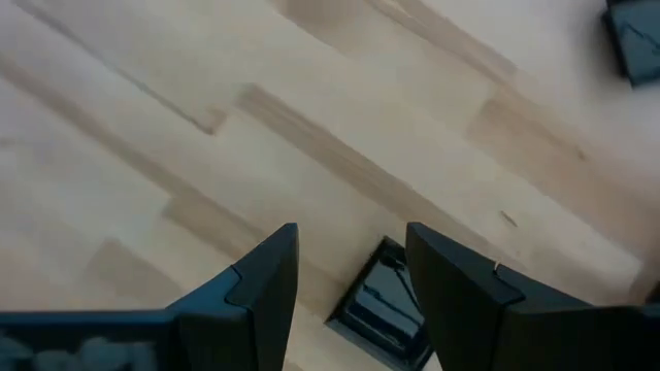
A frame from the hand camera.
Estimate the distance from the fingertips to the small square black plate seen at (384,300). approx. 10.3 centimeters
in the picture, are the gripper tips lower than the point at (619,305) no
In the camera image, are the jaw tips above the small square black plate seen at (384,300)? yes
